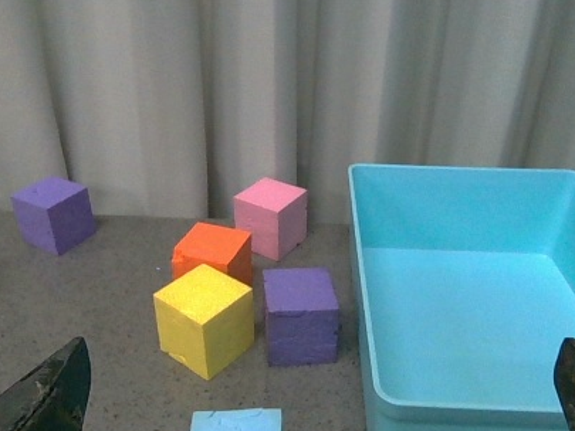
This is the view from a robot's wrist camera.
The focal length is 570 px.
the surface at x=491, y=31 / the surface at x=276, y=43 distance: 23.1cm
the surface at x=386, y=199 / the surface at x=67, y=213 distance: 35.3cm
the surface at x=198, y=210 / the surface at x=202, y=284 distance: 25.7cm
